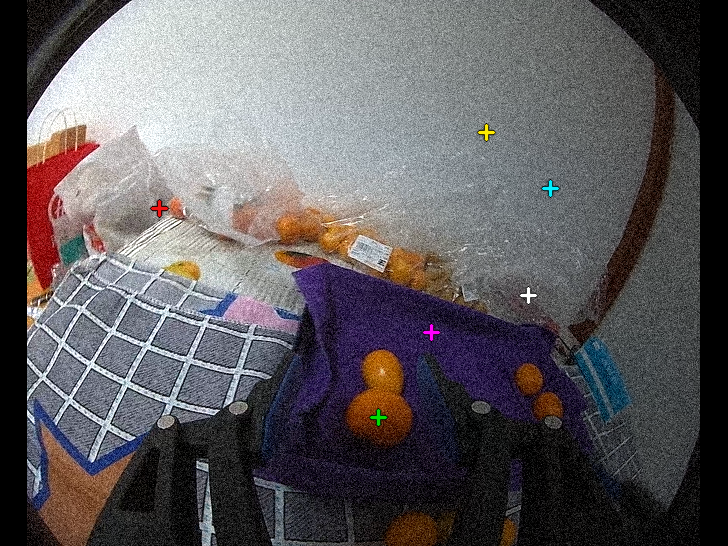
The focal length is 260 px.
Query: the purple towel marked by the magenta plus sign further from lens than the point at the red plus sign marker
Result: No
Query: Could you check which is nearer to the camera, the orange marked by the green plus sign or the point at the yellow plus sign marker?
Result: The orange marked by the green plus sign
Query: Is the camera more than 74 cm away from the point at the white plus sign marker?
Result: No
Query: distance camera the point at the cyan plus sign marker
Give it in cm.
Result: Roughly 37.9 cm
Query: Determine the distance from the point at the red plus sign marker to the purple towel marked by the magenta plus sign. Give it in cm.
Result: Roughly 51.0 cm
